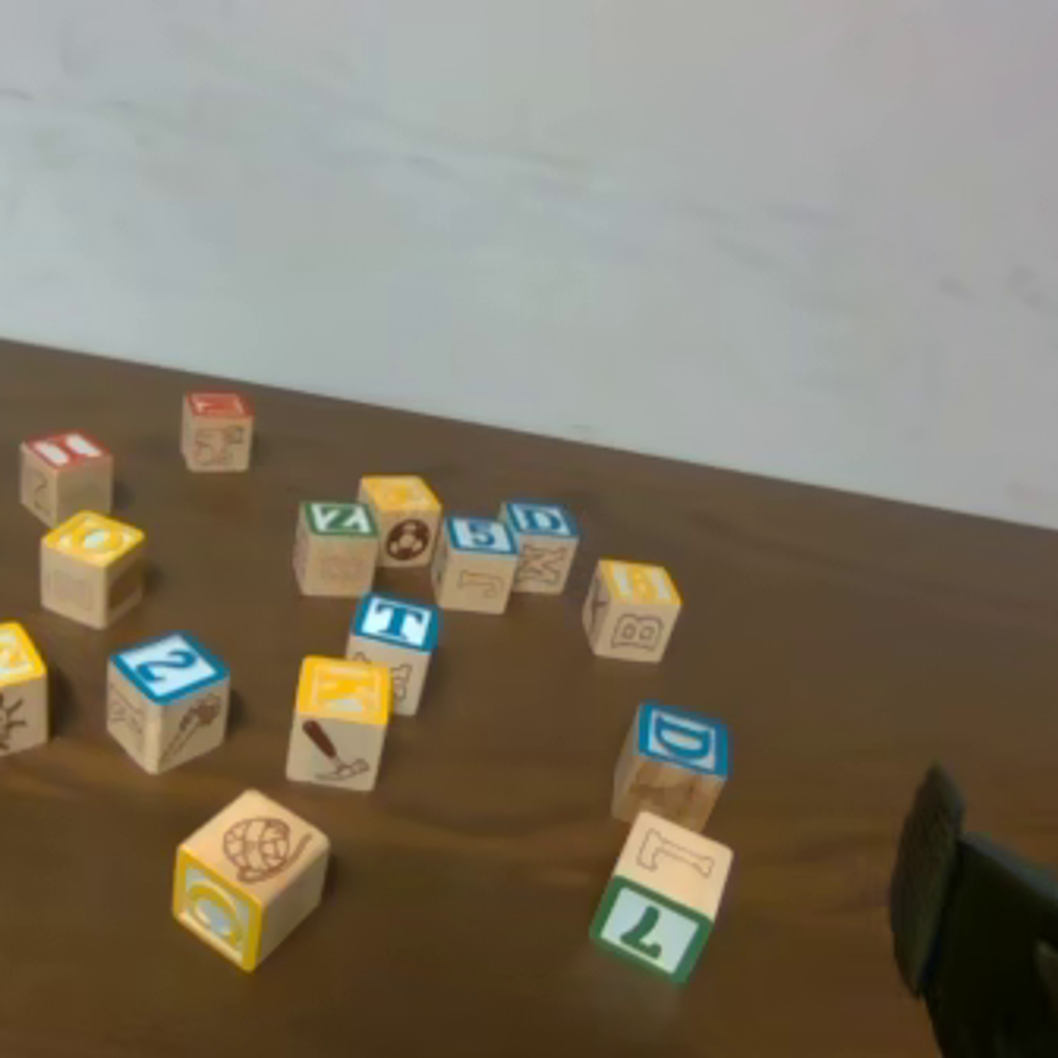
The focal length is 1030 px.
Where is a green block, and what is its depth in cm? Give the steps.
Position in the image: (650, 930)
Edges: (599, 907), (699, 953)
Size in pixels = sqrt((699 - 599)^2 + (953 - 907)^2) = 110 px
Real size ≈ 3.0 cm
Depth = focal length * real size / size in pixels = 1030 * 3.0 / 110 = 28.1 cm
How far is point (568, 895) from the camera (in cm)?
31.9
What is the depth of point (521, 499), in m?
0.550
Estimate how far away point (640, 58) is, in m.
0.517
